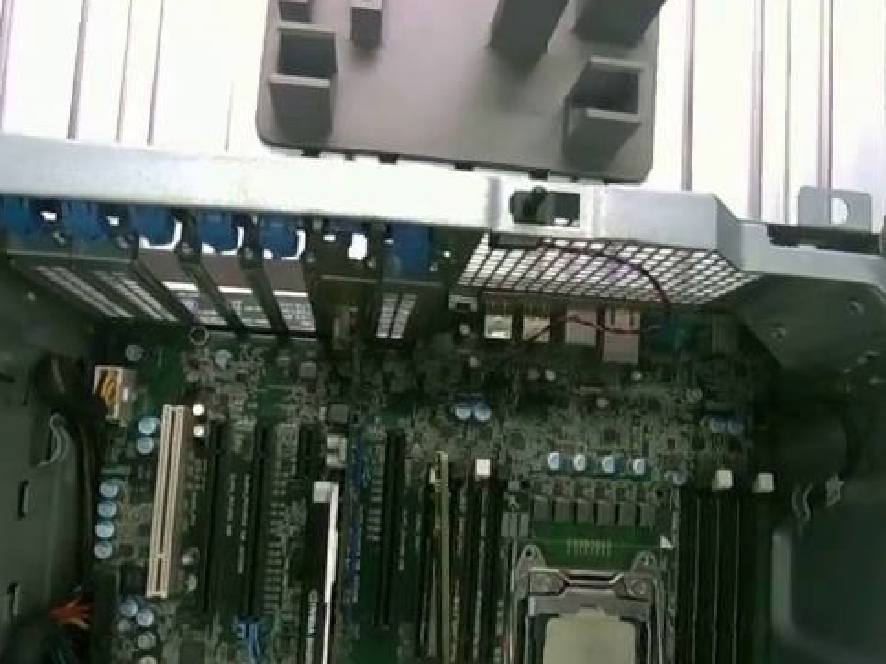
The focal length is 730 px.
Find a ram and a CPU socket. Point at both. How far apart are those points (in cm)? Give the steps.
Ram: at (441, 569), depth ≈ 33.4 cm
CPU socket: at (589, 659), depth ≈ 33.5 cm
Difference across the image ≈ 8.1 cm
Depth difference = 33.5 − 33.4 = 0.1 cm
Straight-line distance = √(difference across the image² + depth difference²) = √(8.1² + 0.1²) = 8.1 cm
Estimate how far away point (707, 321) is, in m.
0.339
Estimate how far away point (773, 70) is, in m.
0.396
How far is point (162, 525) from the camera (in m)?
0.322
